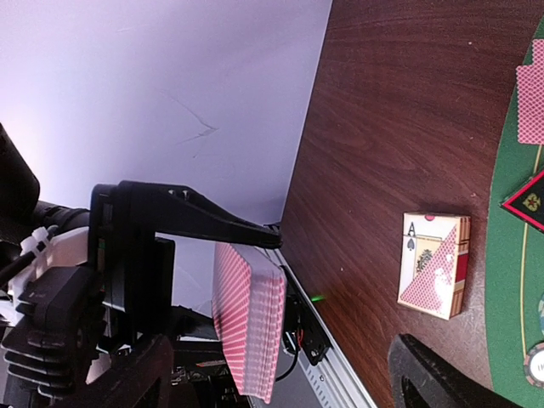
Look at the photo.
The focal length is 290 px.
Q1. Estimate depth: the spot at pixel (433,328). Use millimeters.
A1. Close to 237mm.

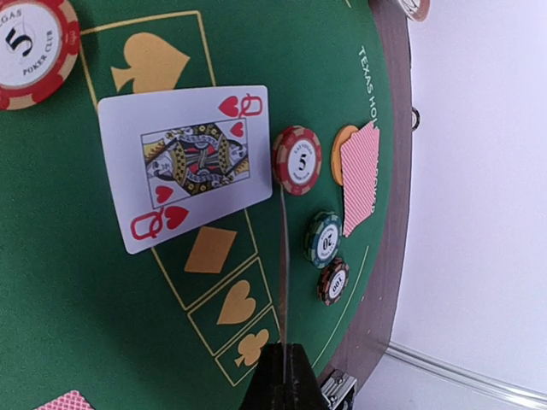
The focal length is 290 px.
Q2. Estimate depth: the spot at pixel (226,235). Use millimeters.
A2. Close to 149mm.

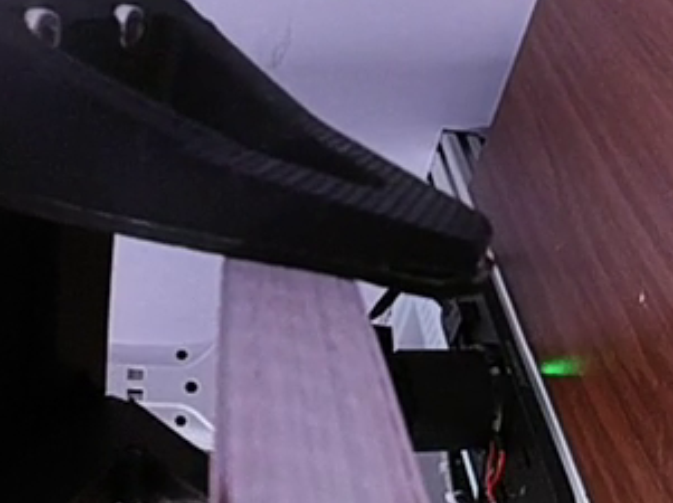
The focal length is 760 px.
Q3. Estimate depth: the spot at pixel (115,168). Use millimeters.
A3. Close to 83mm.

